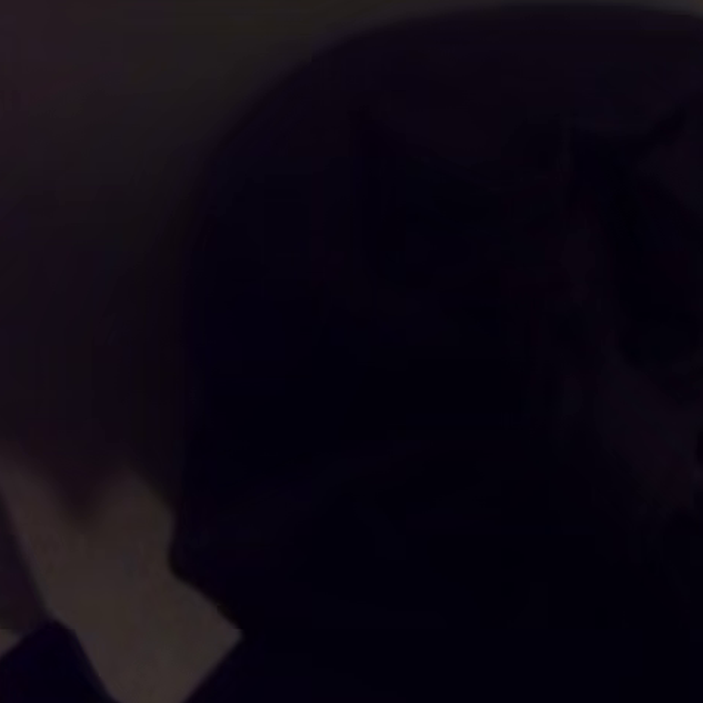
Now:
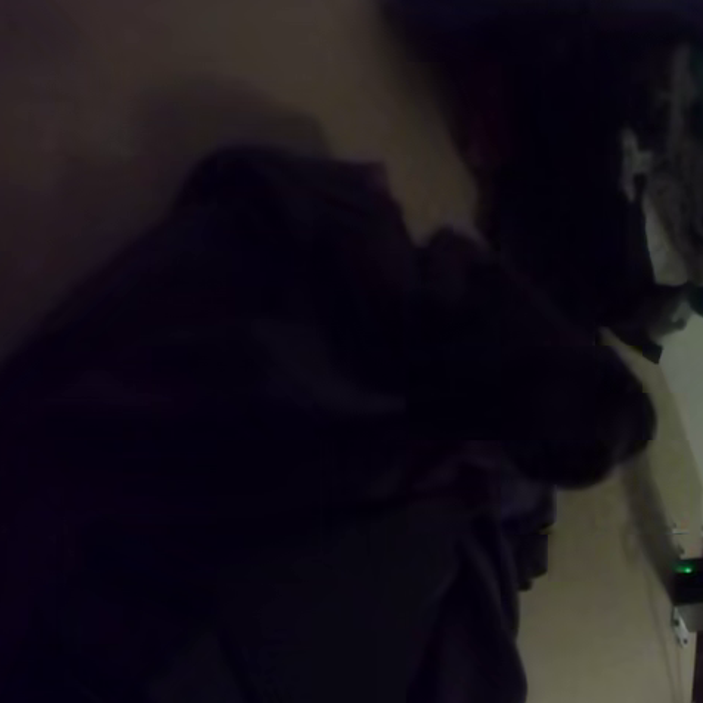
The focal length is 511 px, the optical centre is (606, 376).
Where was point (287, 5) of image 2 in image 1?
out of view
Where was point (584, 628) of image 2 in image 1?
out of view
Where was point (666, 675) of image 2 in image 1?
out of view
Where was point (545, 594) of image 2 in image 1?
out of view
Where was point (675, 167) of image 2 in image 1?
out of view
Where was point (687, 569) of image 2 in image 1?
out of view
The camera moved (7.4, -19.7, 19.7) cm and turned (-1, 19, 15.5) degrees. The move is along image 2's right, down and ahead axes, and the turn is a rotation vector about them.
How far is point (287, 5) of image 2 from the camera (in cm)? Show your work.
Same point in image 1: out of view, so can't triangulate
Depth ≈ 14.2 cm
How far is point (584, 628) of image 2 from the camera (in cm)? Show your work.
Same point in image 1: out of view, so can't triangulate
Depth ≈ 29.8 cm
